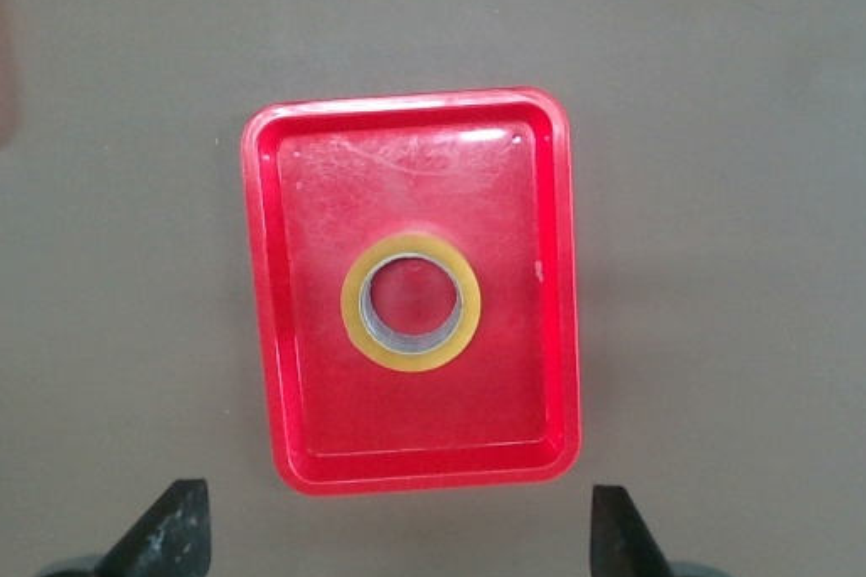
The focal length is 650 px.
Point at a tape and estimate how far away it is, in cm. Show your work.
Position in the image: (390, 348)
Edge pixels: (362, 352), (461, 253)
Apparent size = sqrt((461 - 362)**2 + (352 - 253)**2) = 140 px
Physical size ~ 11.5 cm
Distance from the camera = focal length * physical size / apparent size = 650 * 11.5 / 140 = 53.4 cm
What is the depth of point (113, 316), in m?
0.576
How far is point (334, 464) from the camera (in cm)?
58.7
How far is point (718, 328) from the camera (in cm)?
58.6
